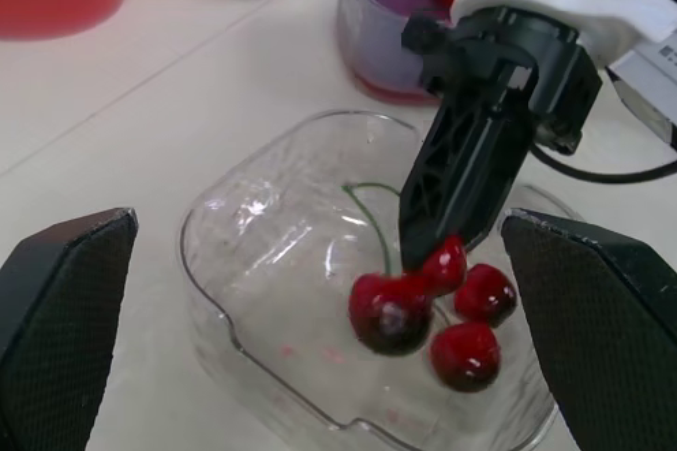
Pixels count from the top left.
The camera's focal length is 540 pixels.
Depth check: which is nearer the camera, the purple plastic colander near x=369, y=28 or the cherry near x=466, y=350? Should be the cherry.
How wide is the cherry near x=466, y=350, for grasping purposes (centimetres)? Roughly 3.0 cm.
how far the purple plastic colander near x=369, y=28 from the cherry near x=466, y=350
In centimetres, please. I'd say 23.7 cm.
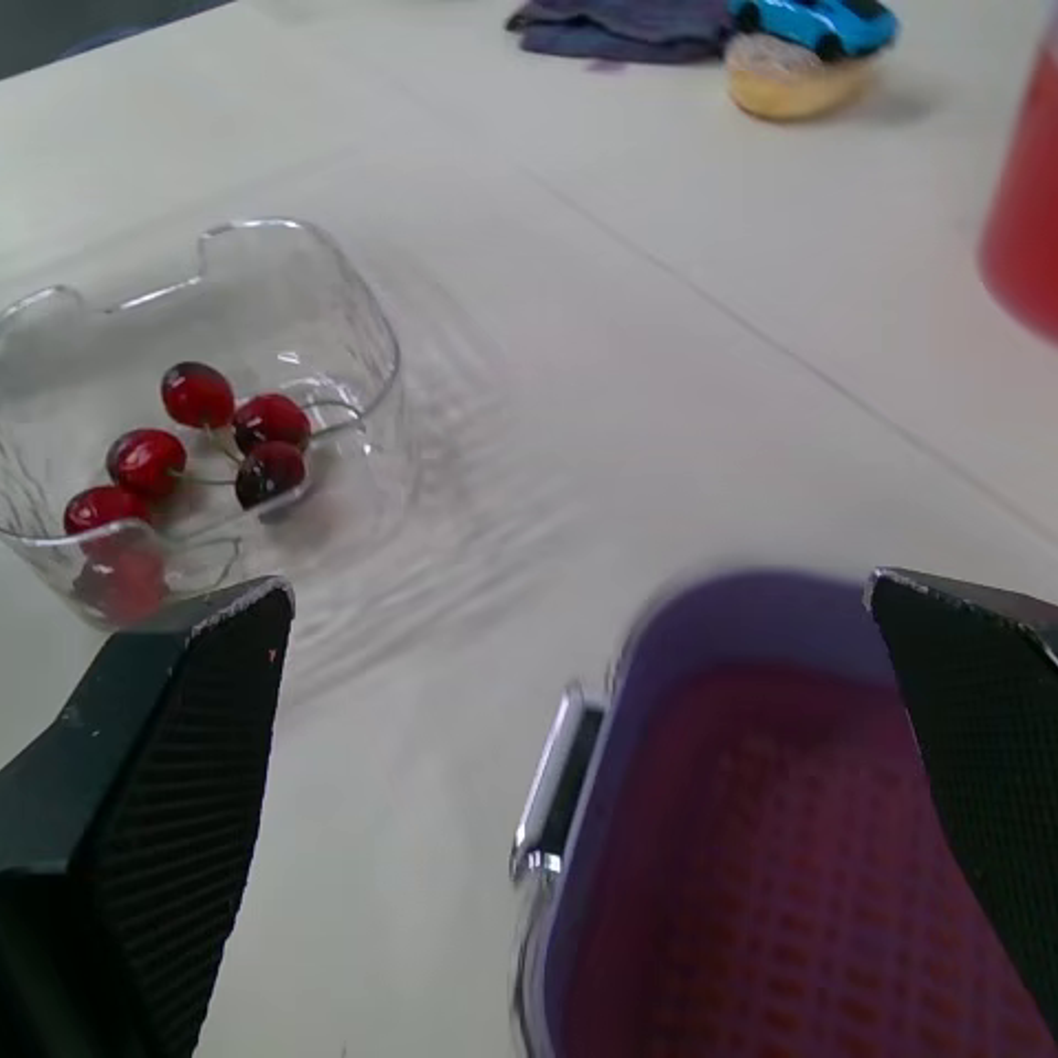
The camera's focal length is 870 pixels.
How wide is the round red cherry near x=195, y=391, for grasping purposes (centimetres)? Roughly 2.9 cm.
